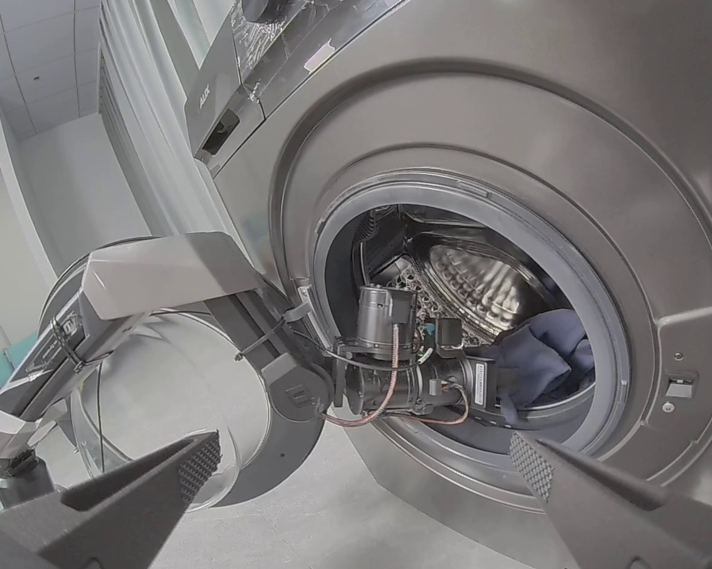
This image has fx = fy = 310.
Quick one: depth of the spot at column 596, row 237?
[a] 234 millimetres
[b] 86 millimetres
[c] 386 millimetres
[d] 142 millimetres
[d]
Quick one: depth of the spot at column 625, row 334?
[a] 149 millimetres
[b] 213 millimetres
[a]
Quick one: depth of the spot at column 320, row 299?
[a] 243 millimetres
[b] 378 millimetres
[b]
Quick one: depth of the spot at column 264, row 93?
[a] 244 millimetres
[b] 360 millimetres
[a]
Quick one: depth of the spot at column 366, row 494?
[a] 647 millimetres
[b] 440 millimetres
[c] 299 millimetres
[a]
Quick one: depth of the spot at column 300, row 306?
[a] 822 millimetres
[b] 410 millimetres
[b]
